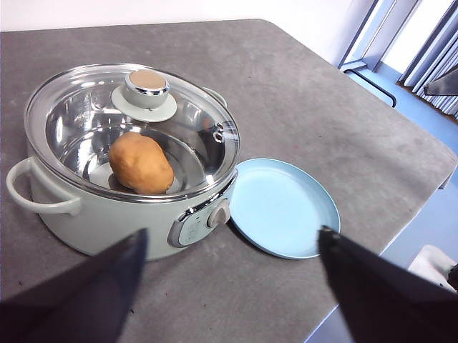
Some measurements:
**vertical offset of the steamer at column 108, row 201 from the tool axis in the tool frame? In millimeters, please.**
The up/down move of the end effector in its own frame that lines it up with the steamer at column 108, row 201 is 62 mm down.

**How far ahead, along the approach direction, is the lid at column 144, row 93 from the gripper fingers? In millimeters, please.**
The lid at column 144, row 93 is 230 mm ahead.

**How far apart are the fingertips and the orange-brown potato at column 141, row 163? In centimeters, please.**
About 27.7 cm.

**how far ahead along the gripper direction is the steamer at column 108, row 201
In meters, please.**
That'd be 0.165 m.

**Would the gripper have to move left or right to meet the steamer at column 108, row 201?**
Should be left.

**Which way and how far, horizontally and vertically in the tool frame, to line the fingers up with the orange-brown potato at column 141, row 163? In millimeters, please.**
Go 110 mm to the left and 53 mm down.

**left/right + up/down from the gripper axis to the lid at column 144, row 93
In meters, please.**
The sideways and vertical offset from the gripper's axis to the lid at column 144, row 93 is 0.093 m to the left and 0.029 m up.

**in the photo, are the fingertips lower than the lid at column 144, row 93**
Yes.

